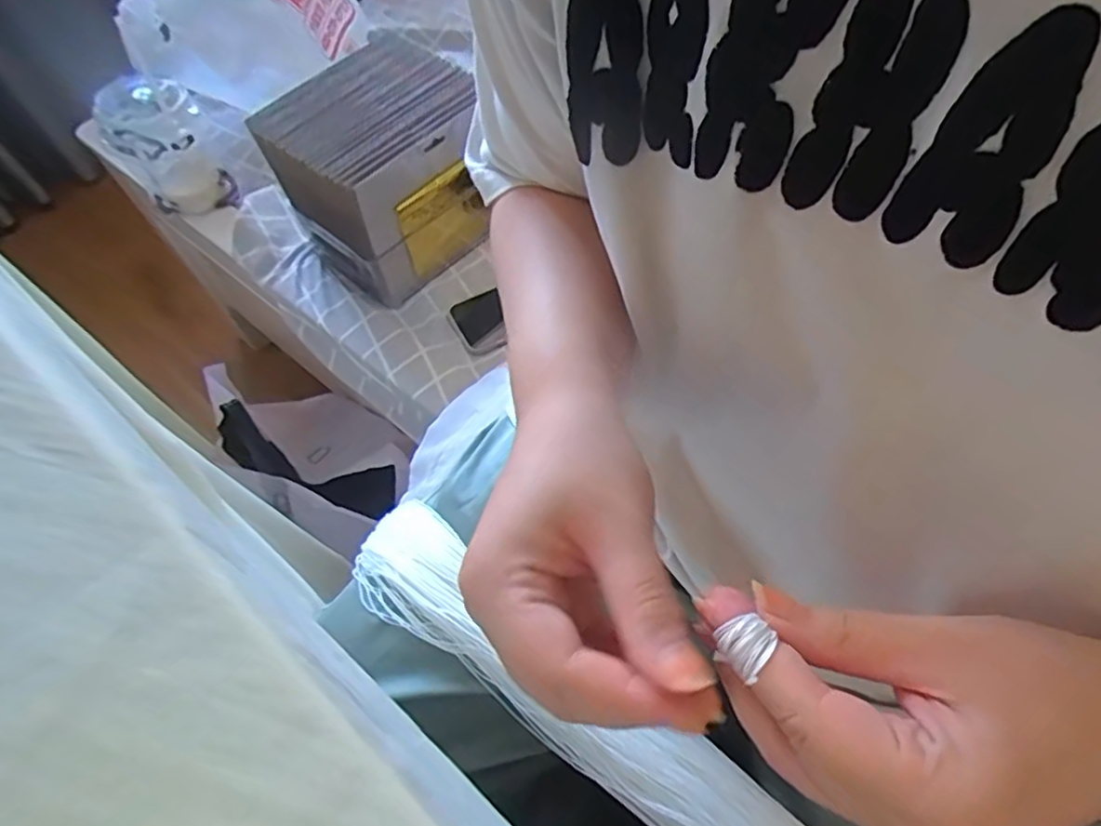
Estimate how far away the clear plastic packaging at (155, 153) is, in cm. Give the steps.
Edges: (126, 76), (196, 215)
Real size ~ 18.0 cm
Apparent size = sqrt((196 - 126)**2 + (215 - 76)**2) = 156 px
Focal length ~ 640 px
Distance from the camera = focal length * real size / apparent size = 640 * 18.0 / 156 = 73.8 cm
